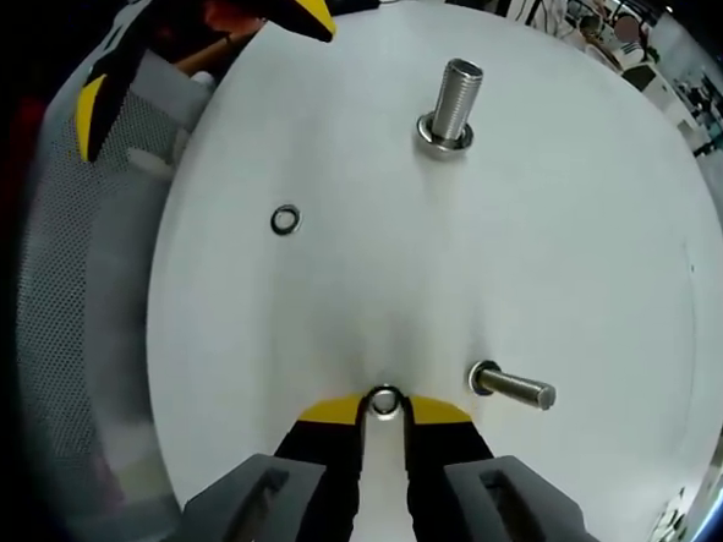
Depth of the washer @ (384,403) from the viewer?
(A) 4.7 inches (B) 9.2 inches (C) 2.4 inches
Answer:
A
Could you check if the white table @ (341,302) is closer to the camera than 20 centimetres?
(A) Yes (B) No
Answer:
A
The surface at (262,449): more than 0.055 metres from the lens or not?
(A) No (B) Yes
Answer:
B
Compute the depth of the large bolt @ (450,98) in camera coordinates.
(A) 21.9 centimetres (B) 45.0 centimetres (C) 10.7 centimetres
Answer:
C
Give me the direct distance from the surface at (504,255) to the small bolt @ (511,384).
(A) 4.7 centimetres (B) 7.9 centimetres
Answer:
B
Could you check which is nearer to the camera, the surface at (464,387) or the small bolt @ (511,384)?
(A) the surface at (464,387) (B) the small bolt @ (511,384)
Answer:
B
